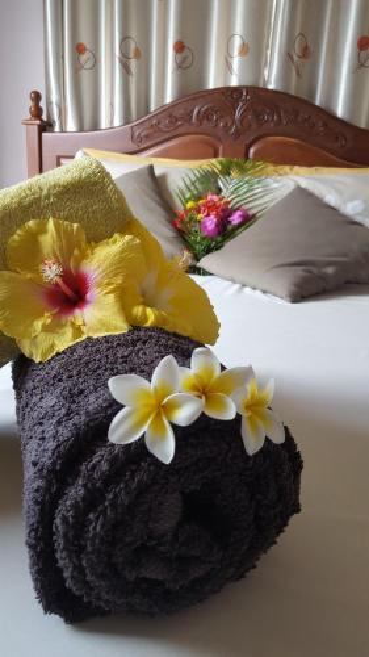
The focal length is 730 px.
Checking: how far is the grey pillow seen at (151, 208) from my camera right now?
2.2 m
